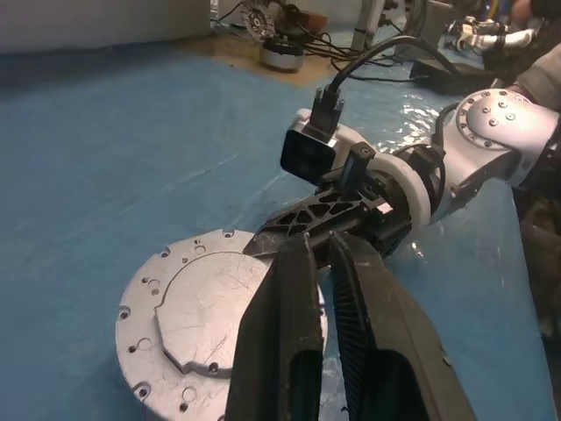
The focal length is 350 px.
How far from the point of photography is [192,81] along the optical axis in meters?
0.56

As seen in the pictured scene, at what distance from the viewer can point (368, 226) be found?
0.20 metres

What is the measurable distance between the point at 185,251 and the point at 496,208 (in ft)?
1.12

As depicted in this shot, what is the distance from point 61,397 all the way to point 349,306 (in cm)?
15.4

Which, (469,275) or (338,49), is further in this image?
(338,49)

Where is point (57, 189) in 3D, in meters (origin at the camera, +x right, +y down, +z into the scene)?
(-0.180, -0.019, 0.273)

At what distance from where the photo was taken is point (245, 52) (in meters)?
0.77

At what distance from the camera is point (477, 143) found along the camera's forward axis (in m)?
0.23

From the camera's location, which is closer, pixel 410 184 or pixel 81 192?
pixel 410 184

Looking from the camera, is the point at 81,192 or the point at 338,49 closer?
the point at 81,192

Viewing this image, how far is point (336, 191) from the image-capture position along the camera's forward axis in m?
0.21

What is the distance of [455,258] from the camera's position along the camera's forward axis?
285 millimetres

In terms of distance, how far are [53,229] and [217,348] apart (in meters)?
0.18

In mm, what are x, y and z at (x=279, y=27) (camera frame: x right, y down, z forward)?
(-5, -446, 816)

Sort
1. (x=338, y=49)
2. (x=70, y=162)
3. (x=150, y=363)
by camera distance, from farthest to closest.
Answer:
(x=338, y=49) → (x=70, y=162) → (x=150, y=363)

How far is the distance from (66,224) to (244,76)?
46.3cm

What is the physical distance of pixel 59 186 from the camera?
27.7 cm

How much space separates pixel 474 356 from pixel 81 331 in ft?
0.76

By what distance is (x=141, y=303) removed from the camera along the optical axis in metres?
0.15

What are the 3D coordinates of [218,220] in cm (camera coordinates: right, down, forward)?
(-5.0, 0.6, 27.4)

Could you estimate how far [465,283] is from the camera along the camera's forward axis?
26.1 centimetres

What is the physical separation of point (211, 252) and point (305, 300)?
0.11 meters

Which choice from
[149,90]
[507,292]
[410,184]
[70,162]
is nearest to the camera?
[410,184]
